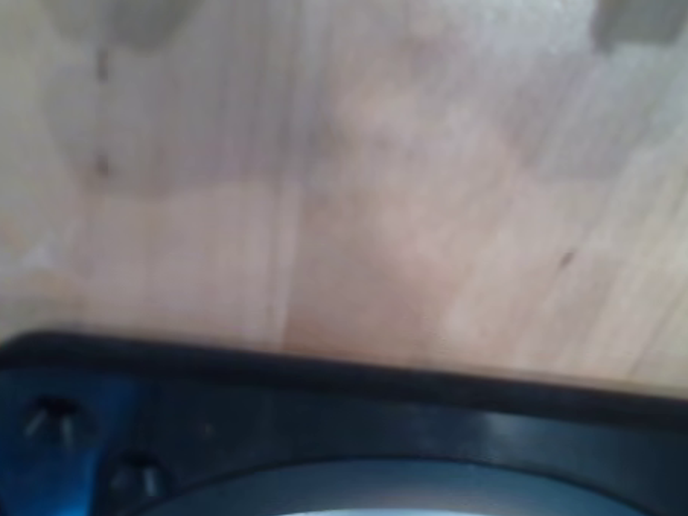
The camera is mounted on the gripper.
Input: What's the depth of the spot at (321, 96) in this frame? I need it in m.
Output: 0.105 meters
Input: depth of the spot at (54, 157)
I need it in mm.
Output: 111 millimeters
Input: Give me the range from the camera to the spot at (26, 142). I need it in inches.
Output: 4.3 inches
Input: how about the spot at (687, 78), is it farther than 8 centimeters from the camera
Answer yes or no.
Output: yes
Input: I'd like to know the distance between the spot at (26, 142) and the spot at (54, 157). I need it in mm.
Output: 4 millimeters
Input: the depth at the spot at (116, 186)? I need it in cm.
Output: 11.4 centimeters
